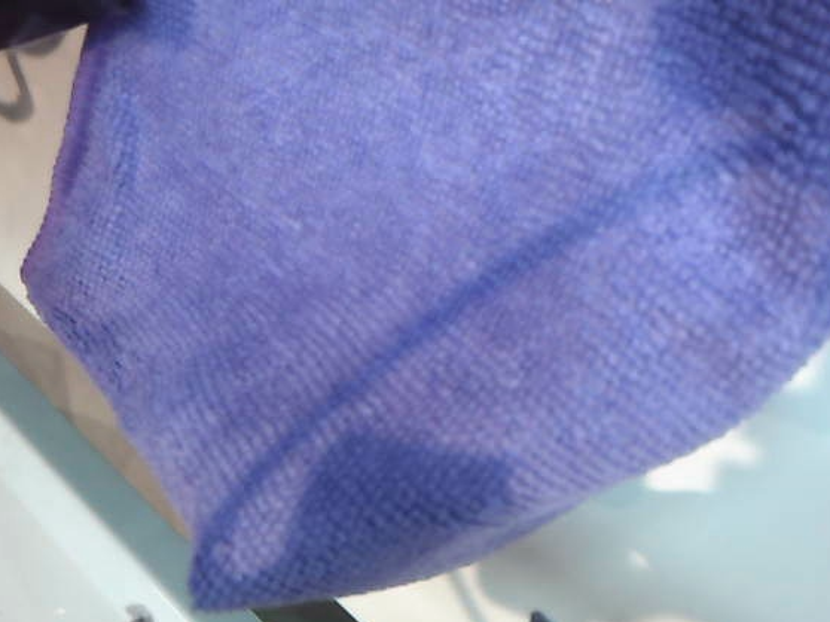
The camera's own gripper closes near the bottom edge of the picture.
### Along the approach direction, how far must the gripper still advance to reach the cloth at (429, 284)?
around 5.5 cm

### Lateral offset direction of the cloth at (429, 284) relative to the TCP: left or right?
right

